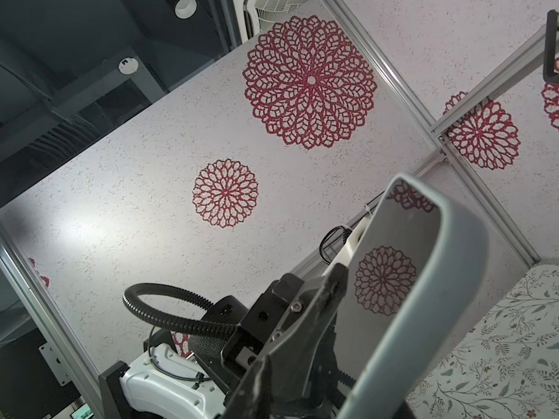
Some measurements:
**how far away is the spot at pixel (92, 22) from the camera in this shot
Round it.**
about 111 inches

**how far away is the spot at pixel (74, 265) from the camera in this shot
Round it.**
about 32 inches

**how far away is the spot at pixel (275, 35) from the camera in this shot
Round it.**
about 35 inches

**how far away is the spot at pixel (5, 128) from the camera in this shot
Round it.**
about 99 inches

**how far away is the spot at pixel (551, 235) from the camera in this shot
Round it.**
about 26 inches

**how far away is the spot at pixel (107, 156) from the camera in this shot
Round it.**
about 34 inches

